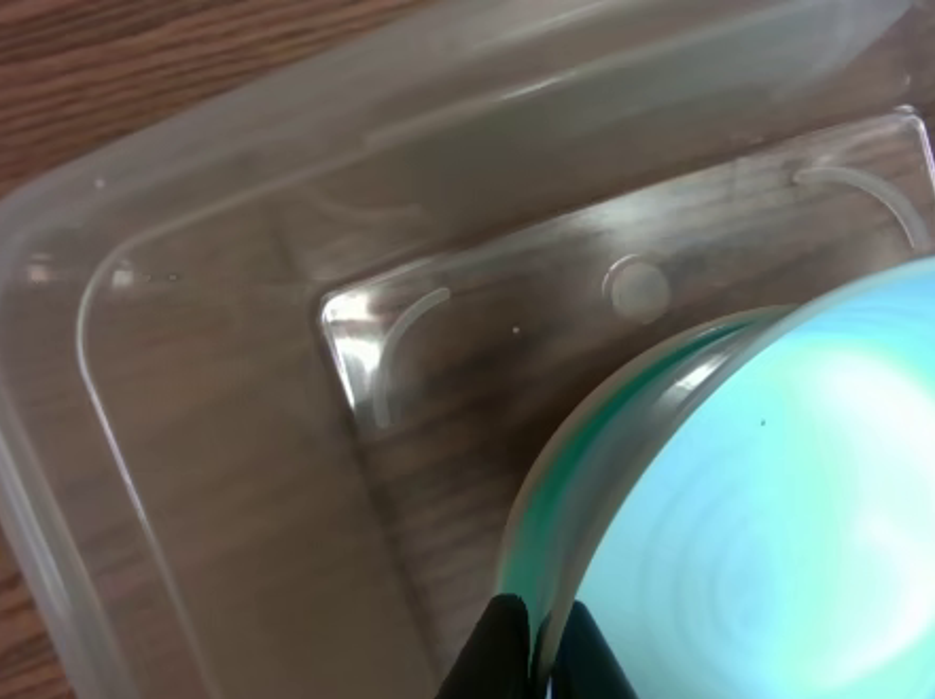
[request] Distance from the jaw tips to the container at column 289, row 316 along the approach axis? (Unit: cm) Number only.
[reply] 9.2
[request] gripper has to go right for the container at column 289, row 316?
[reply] no
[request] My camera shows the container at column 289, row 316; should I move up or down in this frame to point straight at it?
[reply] up
